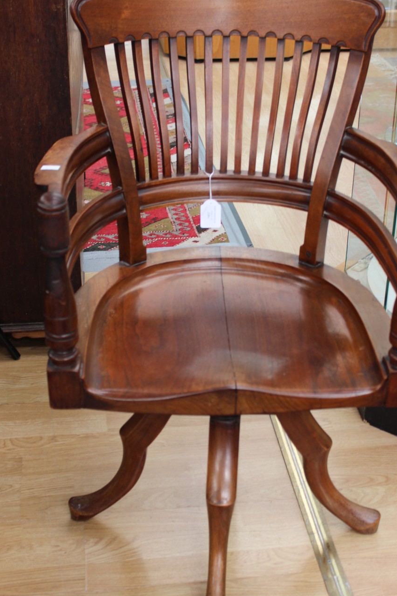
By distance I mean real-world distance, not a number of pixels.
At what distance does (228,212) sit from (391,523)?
4.80ft

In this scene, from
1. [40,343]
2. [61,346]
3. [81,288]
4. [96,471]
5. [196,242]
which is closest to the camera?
[61,346]

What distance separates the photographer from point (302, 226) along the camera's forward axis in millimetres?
2612

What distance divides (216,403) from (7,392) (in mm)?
950

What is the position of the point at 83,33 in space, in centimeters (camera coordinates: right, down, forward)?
(-18, -42, 121)

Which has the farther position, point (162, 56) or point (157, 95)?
point (162, 56)

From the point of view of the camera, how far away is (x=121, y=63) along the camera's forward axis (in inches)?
48.8

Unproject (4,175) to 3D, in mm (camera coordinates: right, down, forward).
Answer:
(-445, -282, 1752)

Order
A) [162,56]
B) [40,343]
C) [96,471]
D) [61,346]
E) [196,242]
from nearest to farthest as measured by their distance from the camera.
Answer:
[61,346] < [96,471] < [40,343] < [196,242] < [162,56]

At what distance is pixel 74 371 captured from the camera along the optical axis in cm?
102

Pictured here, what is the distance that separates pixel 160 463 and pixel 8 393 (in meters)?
0.44

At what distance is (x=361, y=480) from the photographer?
1.59 meters

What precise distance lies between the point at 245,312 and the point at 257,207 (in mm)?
1612

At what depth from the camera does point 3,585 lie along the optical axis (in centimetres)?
136

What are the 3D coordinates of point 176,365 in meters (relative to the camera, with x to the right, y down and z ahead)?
(-0.03, 0.10, 1.08)

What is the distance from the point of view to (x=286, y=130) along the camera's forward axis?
129 cm

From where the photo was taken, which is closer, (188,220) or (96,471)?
(96,471)

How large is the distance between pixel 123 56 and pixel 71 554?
902 millimetres

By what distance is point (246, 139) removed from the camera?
3334 mm

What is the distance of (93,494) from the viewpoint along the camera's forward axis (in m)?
1.47

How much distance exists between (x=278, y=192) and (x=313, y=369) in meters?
0.38

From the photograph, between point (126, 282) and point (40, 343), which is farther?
point (40, 343)

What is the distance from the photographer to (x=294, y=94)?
1.26m
